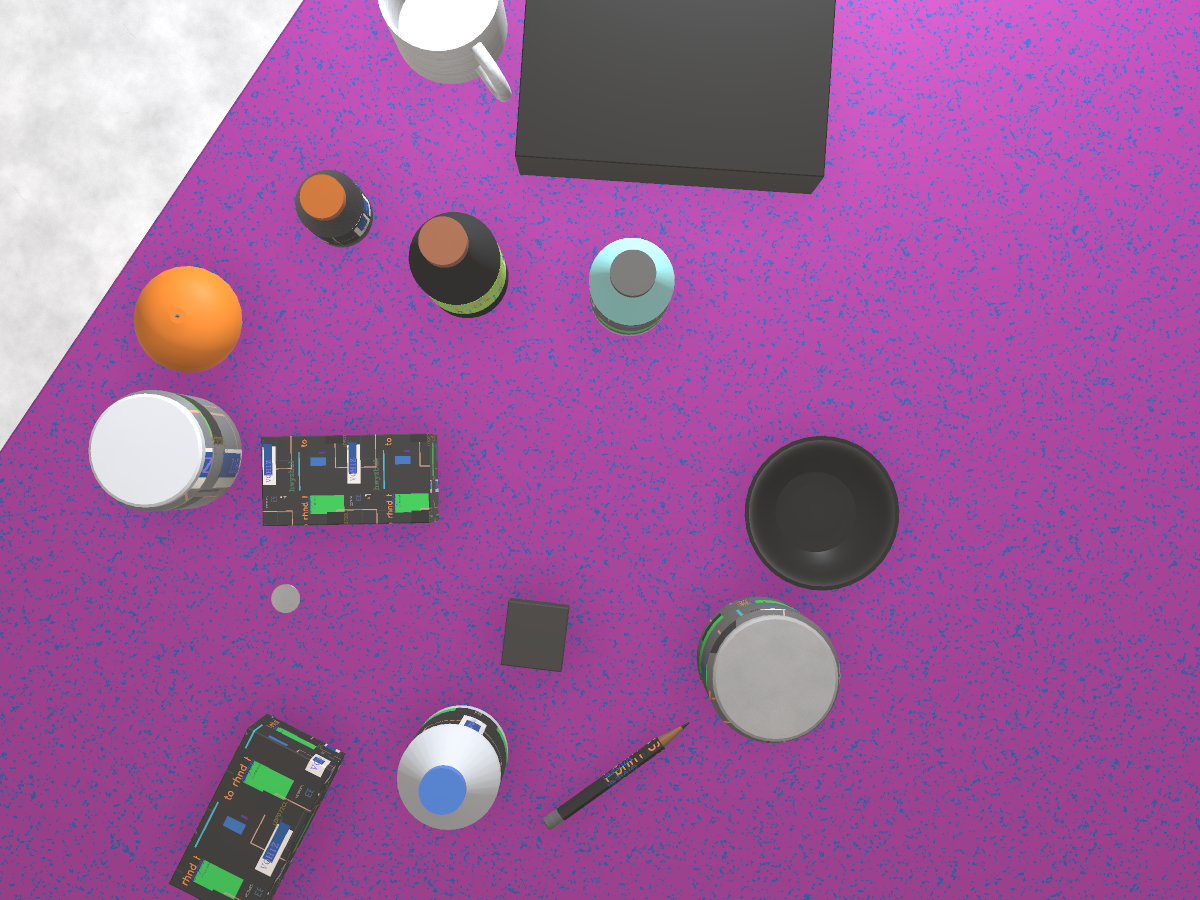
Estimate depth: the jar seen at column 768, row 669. approx. 129 cm
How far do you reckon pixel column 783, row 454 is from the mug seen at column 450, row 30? approx. 39 cm
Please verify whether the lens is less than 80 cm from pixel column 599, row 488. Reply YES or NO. NO
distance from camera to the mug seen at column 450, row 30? approx. 145 cm
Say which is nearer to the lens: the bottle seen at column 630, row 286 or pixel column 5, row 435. the bottle seen at column 630, row 286
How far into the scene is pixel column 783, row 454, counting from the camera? approx. 142 cm
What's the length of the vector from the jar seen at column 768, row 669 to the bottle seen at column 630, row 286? approx. 27 cm
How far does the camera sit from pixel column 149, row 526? approx. 145 cm
